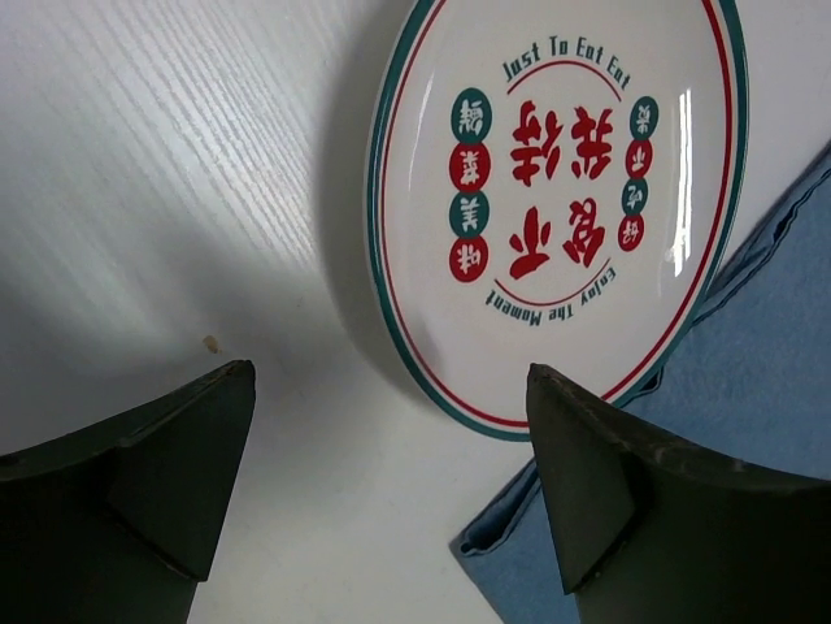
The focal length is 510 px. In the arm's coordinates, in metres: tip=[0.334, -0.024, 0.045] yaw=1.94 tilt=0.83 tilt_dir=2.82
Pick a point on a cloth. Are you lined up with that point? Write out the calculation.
Cloth: at (743, 389)
Spot straight below the gripper: (336, 344)
Offset right in the image ≈ 0.297 m
Offset up in the image ≈ -0.086 m
Image right, in the arm's axes = (cos(yaw), sin(yaw)) = (cos(1.94), sin(1.94)) = (-0.361, 0.933)
Image up, in the arm's axes = (-sin(yaw), cos(yaw)) = (-0.933, -0.361)
Move = offset right × image right + offset up × image up = 0.297 × (-0.361, 0.933) + (-0.086) × (-0.933, -0.361) = (-0.027, 0.308) m
Target = tip + move = (0.334, -0.024) + (-0.027, 0.308) = (0.307, 0.284) m
Length of the move = √((-0.027)² + 0.308²) = 0.309 m
Lined up (within 0.02 m)? 0.309 ≥ 0.02, so no
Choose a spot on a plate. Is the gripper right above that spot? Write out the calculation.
Plate: at (558, 142)
Spot straight below the gripper: (336, 344)
Offset right in the image ≈ 0.097 m
Offset up in the image ≈ 0.068 m
Image right, in the arm's axes = (cos(yaw), sin(yaw)) = (cos(1.94), sin(1.94)) = (-0.361, 0.933)
Image up, in the arm's axes = (-sin(yaw), cos(yaw)) = (-0.933, -0.361)
Move = offset right × image right + offset up × image up = 0.097 × (-0.361, 0.933) + 0.068 × (-0.933, -0.361) = (-0.098, 0.066) m
Target = tip + move = (0.334, -0.024) + (-0.098, 0.066) = (0.236, 0.042) m
Length of the move = √((-0.098)² + 0.066²) = 0.118 m
Lined up (within 0.02 m)? 0.118 ≥ 0.02, so no
